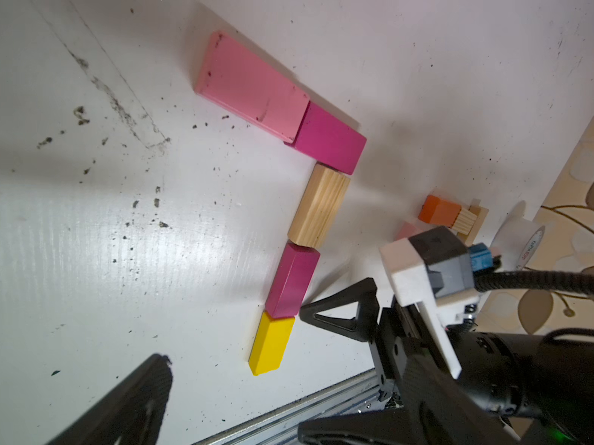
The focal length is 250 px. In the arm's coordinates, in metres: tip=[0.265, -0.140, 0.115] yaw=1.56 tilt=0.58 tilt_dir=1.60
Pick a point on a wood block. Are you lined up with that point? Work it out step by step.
Wood block: at (318, 205)
Spot straight below the gripper: (206, 246)
Gap right in the picture ≈ 0.083 m
Gap up in the picture ≈ 0.016 m
Picture right, in the arm's axes = (cos(yaw), sin(yaw)) = (cos(1.56), sin(1.56)) = (0.011, 1.000)
Picture up, in the arm's axes = (-sin(yaw), cos(yaw)) = (-1.000, 0.011)
Move = gap right * picture right + gap up * picture up = 0.083 * (0.011, 1.000) + 0.016 * (-1.000, 0.011) = (-0.015, 0.083) m
Target = tip + move = (0.265, -0.140) + (-0.015, 0.083) = (0.250, -0.057) m
Distance to move = sqrt((-0.015)^2 + 0.083^2) = 0.084 m
Lined up (within 0.02 m)? 0.084 >= 0.02, so no
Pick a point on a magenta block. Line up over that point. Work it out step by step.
Magenta block: at (328, 139)
Spot straight below the gripper: (206, 246)
Gap right in the picture ≈ 0.085 m
Gap up in the picture ≈ 0.062 m
Picture right, in the arm's axes = (cos(yaw), sin(yaw)) = (cos(1.56), sin(1.56)) = (0.011, 1.000)
Picture up, in the arm's axes = (-sin(yaw), cos(yaw)) = (-1.000, 0.011)
Move = gap right * picture right + gap up * picture up = 0.085 * (0.011, 1.000) + 0.062 * (-1.000, 0.011) = (-0.061, 0.086) m
Target = tip + move = (0.265, -0.140) + (-0.061, 0.086) = (0.204, -0.054) m
Distance to move = sqrt((-0.061)^2 + 0.086^2) = 0.105 m
Lined up before moving (within 0.02 m)? 0.105 >= 0.02, so no
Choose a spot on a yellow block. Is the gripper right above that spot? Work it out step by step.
Yellow block: at (271, 344)
Spot straight below the gripper: (206, 246)
Gap right in the picture ≈ 0.040 m
Gap up in the picture ≈ -0.104 m
Picture right, in the arm's axes = (cos(yaw), sin(yaw)) = (cos(1.56), sin(1.56)) = (0.011, 1.000)
Picture up, in the arm's axes = (-sin(yaw), cos(yaw)) = (-1.000, 0.011)
Move = gap right * picture right + gap up * picture up = 0.040 * (0.011, 1.000) + (-0.104) * (-1.000, 0.011) = (0.104, 0.039) m
Target = tip + move = (0.265, -0.140) + (0.104, 0.039) = (0.369, -0.101) m
Distance to move = sqrt(0.104^2 + 0.039^2) = 0.111 m
Lined up (within 0.02 m)? 0.111 >= 0.02, so no
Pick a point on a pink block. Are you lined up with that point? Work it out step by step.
Pink block: at (251, 84)
Spot straight below the gripper: (206, 246)
Gap right in the picture ≈ 0.030 m
Gap up in the picture ≈ 0.092 m
Picture right, in the arm's axes = (cos(yaw), sin(yaw)) = (cos(1.56), sin(1.56)) = (0.011, 1.000)
Picture up, in the arm's axes = (-sin(yaw), cos(yaw)) = (-1.000, 0.011)
Move = gap right * picture right + gap up * picture up = 0.030 * (0.011, 1.000) + 0.092 * (-1.000, 0.011) = (-0.092, 0.031) m
Target = tip + move = (0.265, -0.140) + (-0.092, 0.031) = (0.173, -0.109) m
Distance to move = sqrt((-0.092)^2 + 0.031^2) = 0.097 m
Lined up (within 0.02 m)? 0.097 >= 0.02, so no
